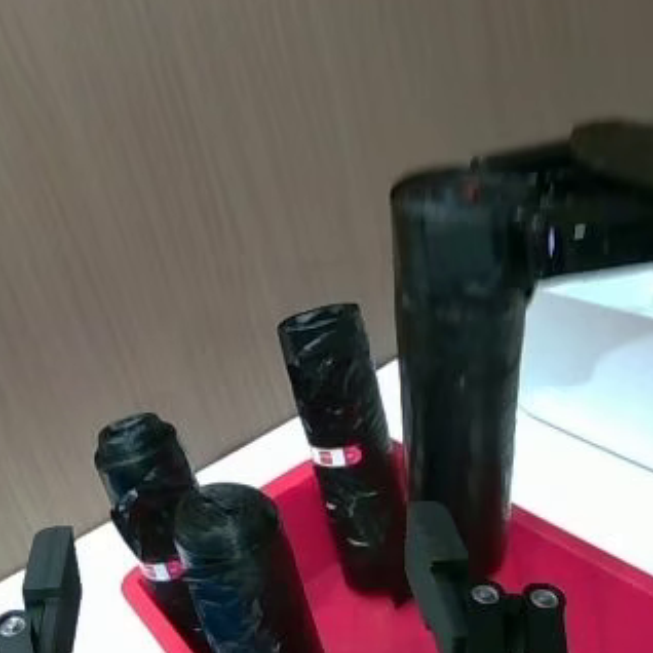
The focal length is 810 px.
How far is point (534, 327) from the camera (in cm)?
51.9
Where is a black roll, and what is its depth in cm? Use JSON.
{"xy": [243, 580], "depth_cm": 29.1}
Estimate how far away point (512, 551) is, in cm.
39.6
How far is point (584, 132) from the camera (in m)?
0.276
